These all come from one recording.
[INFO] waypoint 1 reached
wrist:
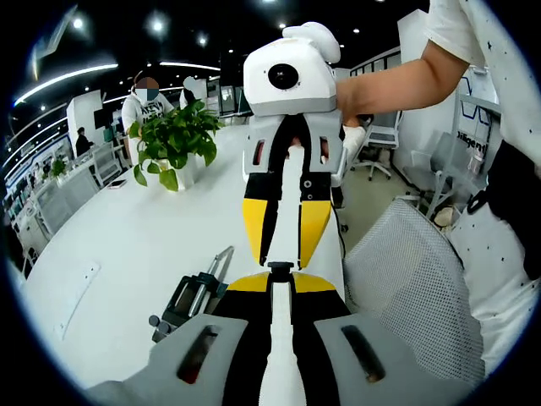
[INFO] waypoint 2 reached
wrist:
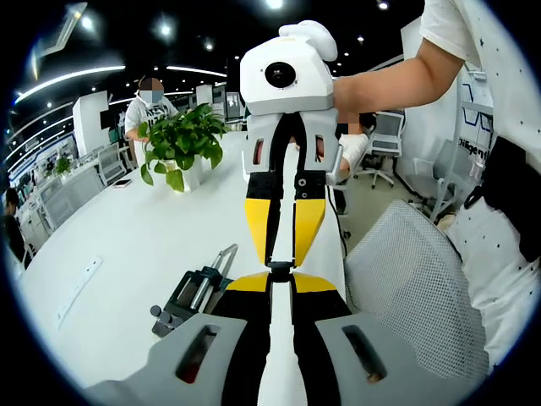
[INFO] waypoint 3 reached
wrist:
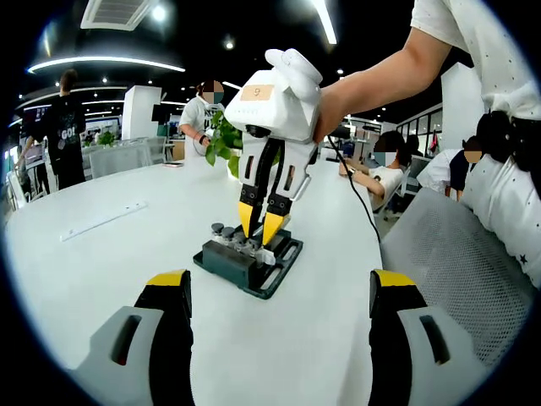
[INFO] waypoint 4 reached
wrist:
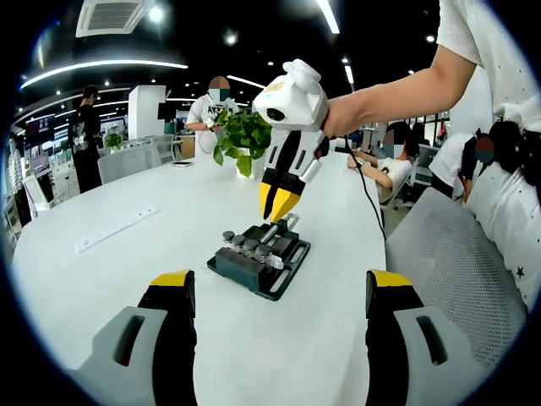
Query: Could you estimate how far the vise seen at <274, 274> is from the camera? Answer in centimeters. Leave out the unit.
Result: 26.5
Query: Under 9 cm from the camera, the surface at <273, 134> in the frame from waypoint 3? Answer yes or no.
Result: no
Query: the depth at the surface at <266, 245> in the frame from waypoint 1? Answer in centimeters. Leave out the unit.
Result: 13.4
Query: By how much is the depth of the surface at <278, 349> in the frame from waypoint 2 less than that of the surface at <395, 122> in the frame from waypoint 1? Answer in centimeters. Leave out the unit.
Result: 166.6
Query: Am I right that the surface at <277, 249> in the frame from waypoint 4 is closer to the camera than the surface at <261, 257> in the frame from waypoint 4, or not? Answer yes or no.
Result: no
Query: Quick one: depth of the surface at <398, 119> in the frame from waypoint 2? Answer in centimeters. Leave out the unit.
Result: 176.3
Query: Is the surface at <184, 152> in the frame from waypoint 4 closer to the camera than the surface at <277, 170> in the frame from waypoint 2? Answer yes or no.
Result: no
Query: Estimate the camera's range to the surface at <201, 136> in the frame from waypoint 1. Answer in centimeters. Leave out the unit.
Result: 51.4
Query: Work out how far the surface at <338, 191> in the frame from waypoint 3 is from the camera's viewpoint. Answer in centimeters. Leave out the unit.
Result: 74.9
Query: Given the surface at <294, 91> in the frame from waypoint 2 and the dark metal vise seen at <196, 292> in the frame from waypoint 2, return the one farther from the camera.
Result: dark metal vise seen at <196, 292> in the frame from waypoint 2
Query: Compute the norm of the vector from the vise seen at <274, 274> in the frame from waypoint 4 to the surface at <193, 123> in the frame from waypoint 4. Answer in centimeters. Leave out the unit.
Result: 157.6
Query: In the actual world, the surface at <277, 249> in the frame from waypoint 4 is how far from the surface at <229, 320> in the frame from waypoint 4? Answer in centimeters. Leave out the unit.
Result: 14.7
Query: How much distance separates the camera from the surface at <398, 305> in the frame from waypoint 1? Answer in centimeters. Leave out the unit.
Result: 17.0
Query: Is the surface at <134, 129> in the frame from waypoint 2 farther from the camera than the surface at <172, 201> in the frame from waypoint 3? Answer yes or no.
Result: yes
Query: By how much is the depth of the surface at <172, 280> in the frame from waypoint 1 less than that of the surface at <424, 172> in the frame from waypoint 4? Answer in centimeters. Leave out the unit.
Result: 144.2
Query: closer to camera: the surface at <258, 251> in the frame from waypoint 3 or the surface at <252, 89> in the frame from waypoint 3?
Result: surface at <252, 89> in the frame from waypoint 3
